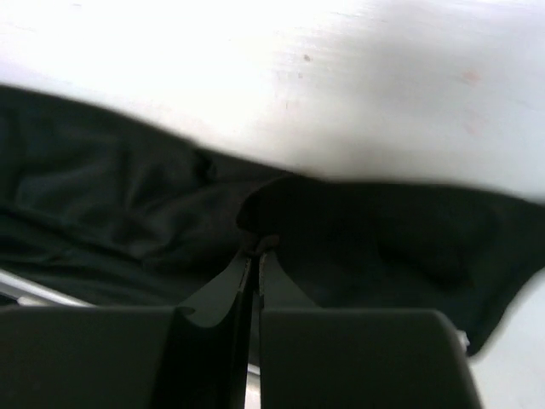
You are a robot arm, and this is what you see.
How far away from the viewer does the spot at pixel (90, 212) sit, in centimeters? 25.1 centimeters.
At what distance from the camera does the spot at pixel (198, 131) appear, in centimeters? 19.6 centimeters.
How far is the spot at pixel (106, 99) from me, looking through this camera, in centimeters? 20.2 centimeters.
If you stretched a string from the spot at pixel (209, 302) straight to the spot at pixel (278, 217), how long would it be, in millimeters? 127 millimeters.
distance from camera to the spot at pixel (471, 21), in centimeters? 12.7 centimeters.
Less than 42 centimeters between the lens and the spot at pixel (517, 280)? Yes.
